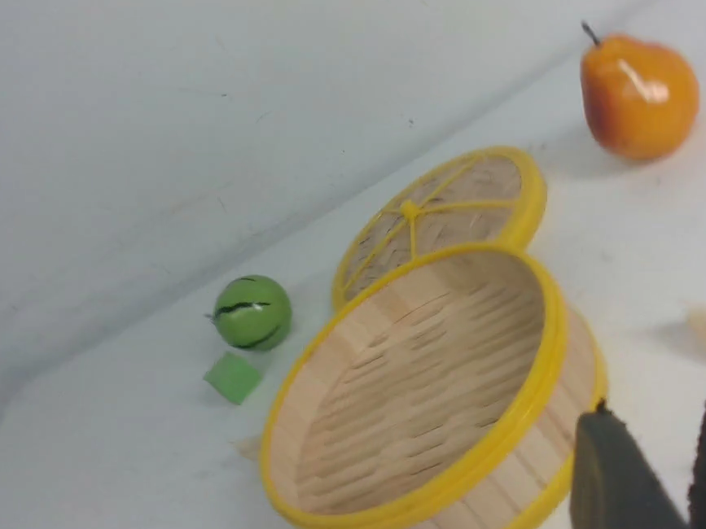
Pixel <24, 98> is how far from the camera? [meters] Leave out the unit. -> 0.872
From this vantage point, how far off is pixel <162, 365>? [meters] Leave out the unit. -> 0.874
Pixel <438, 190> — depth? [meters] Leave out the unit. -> 0.666
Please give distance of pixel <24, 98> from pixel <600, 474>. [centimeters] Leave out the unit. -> 90.8
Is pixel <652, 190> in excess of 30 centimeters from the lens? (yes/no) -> Yes
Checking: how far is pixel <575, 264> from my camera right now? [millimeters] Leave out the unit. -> 532
